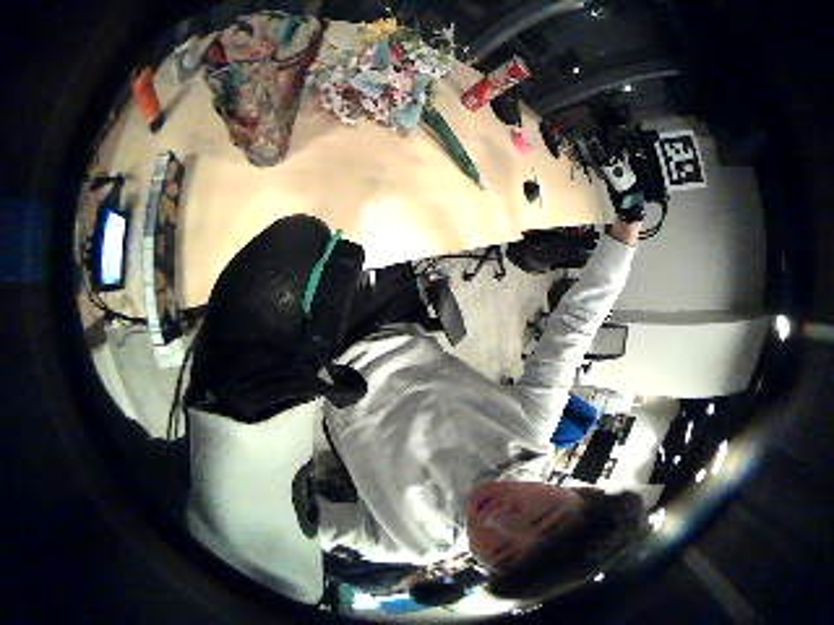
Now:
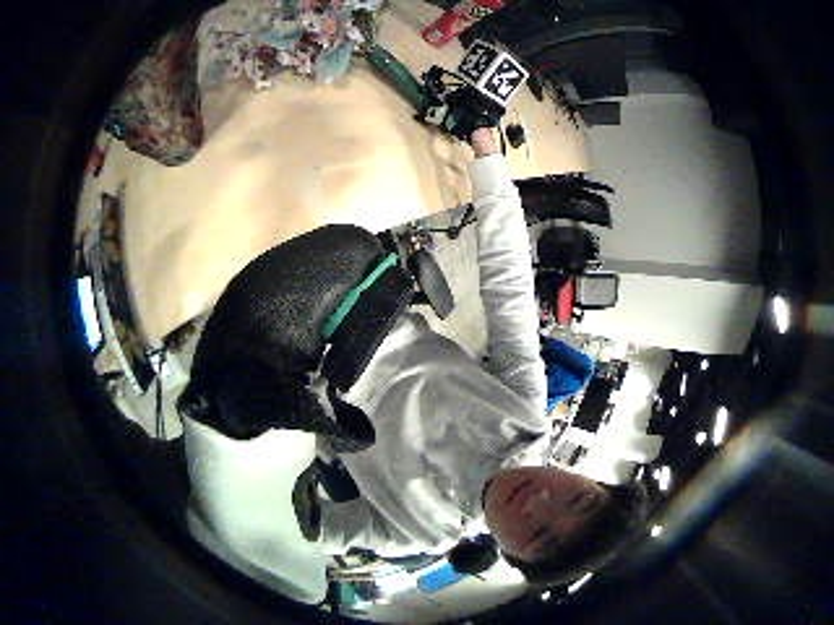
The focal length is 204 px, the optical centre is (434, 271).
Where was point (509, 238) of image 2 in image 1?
moved
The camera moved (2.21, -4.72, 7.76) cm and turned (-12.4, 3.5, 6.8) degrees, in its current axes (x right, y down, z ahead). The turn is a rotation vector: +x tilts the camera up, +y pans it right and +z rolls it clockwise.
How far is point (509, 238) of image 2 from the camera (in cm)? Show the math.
Match in image 1: it moved, so can't triangulate
Depth by eye ≈ 35.0 cm
